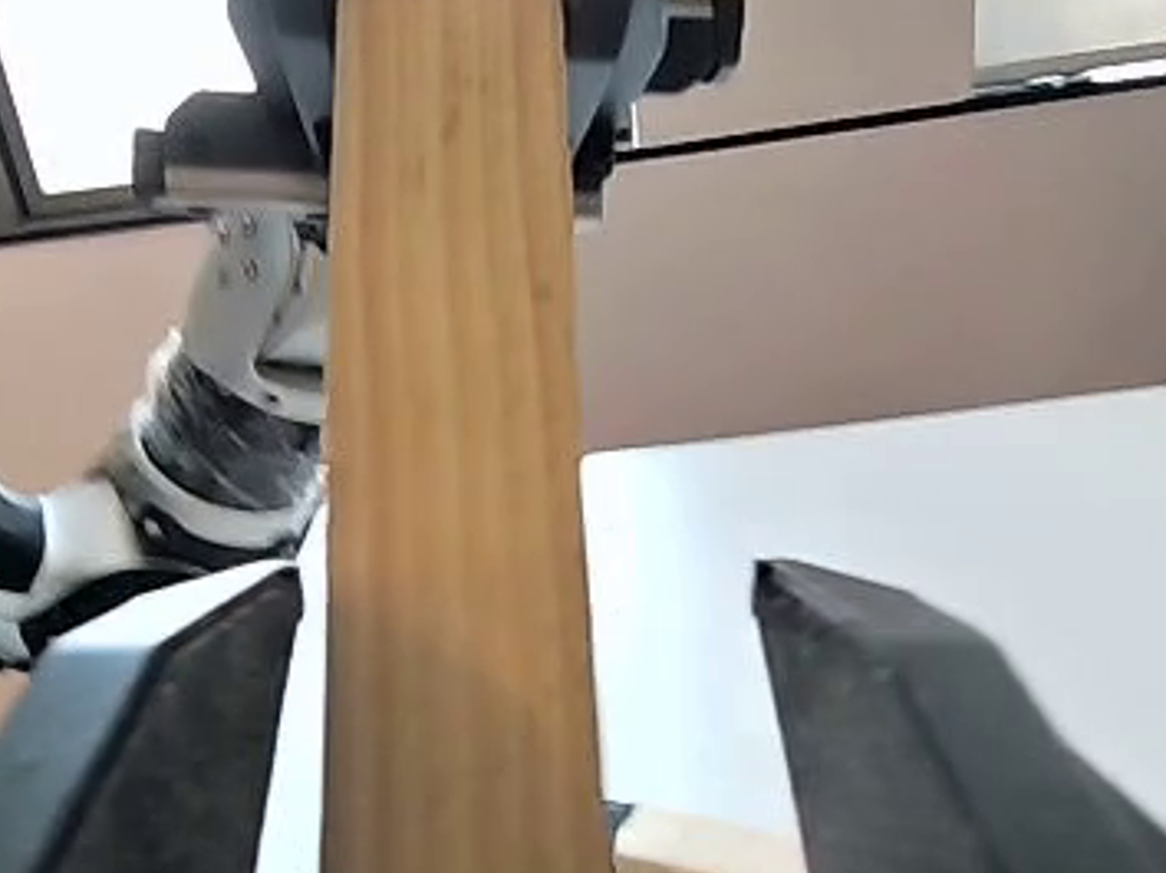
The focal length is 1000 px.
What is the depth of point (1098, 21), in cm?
141.6
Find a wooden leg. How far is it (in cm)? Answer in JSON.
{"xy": [462, 858], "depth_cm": 10.0}
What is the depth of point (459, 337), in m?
0.126
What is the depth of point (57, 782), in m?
0.063
